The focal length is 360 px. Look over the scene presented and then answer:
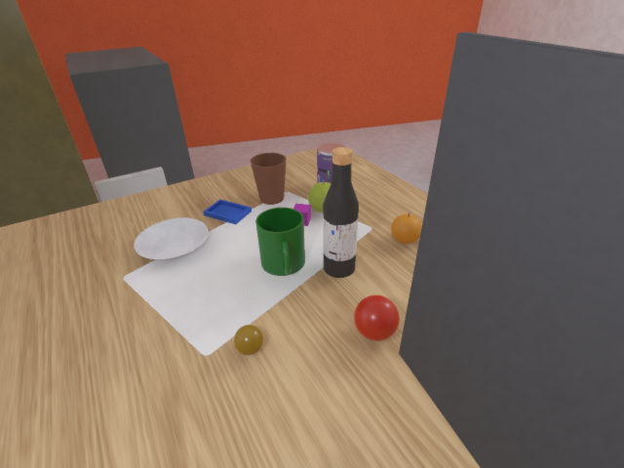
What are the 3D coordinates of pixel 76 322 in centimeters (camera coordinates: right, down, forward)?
(-38.2, 14.3, 58.8)

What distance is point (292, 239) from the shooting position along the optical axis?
627mm

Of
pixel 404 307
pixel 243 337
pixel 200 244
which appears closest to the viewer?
pixel 243 337

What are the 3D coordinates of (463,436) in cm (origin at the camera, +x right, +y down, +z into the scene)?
(14.1, 18.8, 33.7)

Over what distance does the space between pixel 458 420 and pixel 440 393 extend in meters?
0.028

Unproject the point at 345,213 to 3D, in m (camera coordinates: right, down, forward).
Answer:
(0.054, -0.034, 0.580)

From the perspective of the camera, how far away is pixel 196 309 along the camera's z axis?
1.979ft

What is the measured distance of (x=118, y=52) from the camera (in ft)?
7.271

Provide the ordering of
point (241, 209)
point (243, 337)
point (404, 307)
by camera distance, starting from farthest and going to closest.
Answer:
point (241, 209), point (404, 307), point (243, 337)

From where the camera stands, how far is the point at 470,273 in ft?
0.907

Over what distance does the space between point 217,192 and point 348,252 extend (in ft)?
1.505

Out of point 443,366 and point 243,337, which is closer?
point 443,366

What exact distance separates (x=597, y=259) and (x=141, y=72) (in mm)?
2097

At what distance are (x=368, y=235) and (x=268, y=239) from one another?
0.241m

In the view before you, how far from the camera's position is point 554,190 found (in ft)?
0.649

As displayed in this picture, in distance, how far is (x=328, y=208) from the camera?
0.588m

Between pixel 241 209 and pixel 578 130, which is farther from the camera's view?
pixel 241 209

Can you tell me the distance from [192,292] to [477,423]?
48.3 cm

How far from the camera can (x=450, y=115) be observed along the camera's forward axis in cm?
25.7

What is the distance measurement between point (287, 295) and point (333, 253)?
0.110m

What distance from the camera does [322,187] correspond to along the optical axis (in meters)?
0.807

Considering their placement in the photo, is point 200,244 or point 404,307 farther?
point 200,244

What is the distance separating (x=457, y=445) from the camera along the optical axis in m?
0.421
